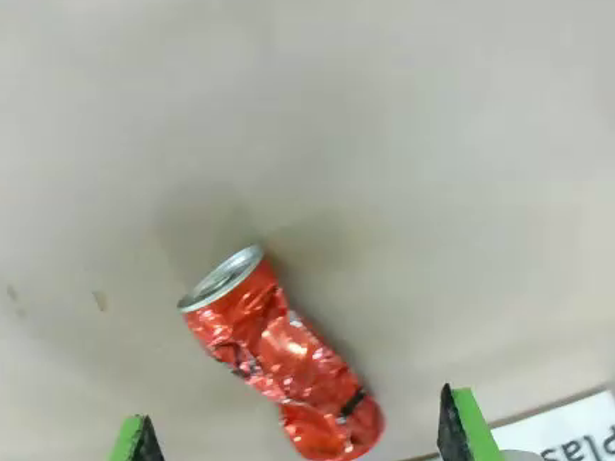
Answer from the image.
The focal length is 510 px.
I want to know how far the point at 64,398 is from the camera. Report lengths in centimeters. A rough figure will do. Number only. 29
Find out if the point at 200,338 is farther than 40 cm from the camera no
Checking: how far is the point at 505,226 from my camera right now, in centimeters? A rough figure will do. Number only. 27
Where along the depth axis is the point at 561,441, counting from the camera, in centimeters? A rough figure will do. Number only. 27
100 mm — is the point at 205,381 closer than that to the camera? no
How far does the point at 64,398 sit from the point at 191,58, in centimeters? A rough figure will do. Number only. 22
